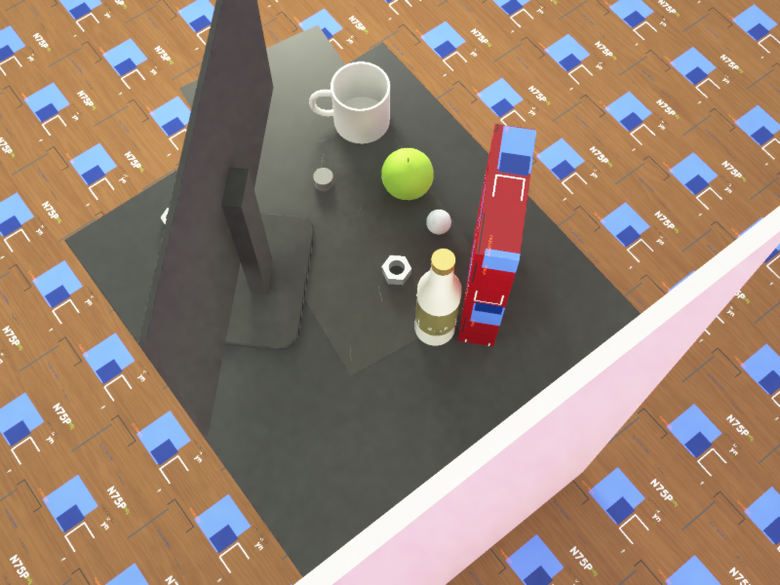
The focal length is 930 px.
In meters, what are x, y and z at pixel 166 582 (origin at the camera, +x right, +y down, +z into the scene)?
(-0.480, 0.622, 1.992)

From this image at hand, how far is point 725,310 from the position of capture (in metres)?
2.249

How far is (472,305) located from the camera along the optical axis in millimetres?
1243

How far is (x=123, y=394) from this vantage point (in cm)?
216.0

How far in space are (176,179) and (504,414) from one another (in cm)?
60.4

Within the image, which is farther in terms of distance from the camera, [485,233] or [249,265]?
[249,265]

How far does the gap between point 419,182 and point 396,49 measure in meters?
1.254

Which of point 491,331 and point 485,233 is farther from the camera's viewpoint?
point 491,331

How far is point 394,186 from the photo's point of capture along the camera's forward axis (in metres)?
1.416

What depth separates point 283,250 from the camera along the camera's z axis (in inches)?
55.87

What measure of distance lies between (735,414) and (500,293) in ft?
3.900

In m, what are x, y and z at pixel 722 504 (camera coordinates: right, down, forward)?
(0.739, 0.471, 2.062)

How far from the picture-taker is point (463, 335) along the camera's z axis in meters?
1.348

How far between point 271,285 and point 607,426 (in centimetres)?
58.8

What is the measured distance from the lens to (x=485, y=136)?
244.5 centimetres

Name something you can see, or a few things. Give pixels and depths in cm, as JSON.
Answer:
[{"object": "box", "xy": [497, 233], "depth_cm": 111.2}, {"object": "bottle", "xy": [438, 300], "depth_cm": 122.9}]

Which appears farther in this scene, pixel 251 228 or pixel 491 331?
pixel 491 331

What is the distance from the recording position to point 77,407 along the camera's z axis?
2148 millimetres
